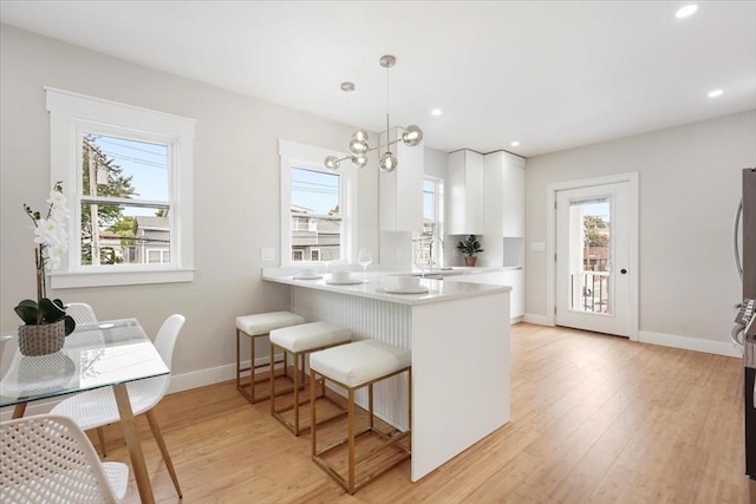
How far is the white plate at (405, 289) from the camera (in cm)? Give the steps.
Edge pixels: (382, 288), (427, 288)
Physical size ≈ 26.7 cm
Size in the image = 427 - 382 = 45 px
Focal length ≈ 340 px
Distance = focal length * physical size / size in the image = 340 * 26.7 / 45 = 201.7 cm
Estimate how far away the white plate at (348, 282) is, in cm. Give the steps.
Edge pixels: (326, 282), (366, 282)
Physical size ≈ 30.6 cm
Size in the image = 366 - 326 = 40 px
Distance = focal length * physical size / size in the image = 340 * 30.6 / 40 = 260.1 cm
